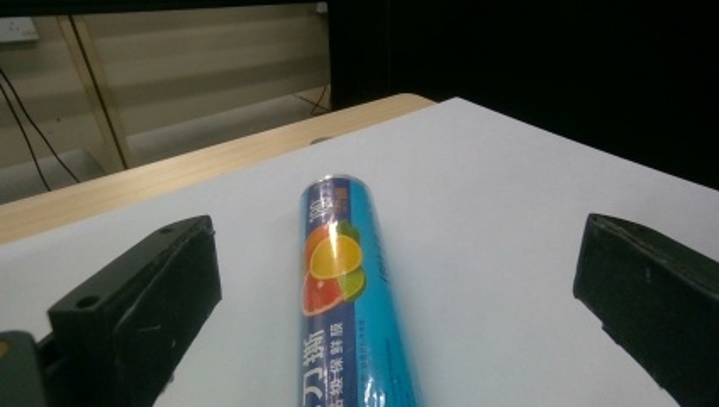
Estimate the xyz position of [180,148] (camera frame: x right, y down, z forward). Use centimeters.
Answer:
(-67.0, -20.8, 137.1)

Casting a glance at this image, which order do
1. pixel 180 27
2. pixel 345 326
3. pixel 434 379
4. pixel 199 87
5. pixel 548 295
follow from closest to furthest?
pixel 345 326 < pixel 434 379 < pixel 548 295 < pixel 180 27 < pixel 199 87

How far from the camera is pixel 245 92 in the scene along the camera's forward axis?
158.3cm

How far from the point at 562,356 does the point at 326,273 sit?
16.0 centimetres

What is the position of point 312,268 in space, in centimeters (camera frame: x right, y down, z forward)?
(-2.7, 3.7, 20.9)

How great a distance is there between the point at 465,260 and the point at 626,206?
20.9cm

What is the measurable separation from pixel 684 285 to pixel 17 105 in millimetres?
1484

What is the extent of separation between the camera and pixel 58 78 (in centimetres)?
110.8

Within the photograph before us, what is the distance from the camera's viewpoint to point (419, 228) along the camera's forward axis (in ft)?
1.06

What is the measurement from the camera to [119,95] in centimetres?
124.9

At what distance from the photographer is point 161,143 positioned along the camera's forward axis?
1.38 m

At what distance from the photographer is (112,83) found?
1.22 meters

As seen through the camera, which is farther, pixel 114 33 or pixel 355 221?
pixel 114 33

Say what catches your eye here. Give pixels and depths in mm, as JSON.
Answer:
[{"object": "tube", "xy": [351, 297], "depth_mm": 186}]

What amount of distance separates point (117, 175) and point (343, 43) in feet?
3.78

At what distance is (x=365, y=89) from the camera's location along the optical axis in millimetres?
1361

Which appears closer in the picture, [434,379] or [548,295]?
[434,379]

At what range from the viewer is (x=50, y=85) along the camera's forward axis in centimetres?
110.0
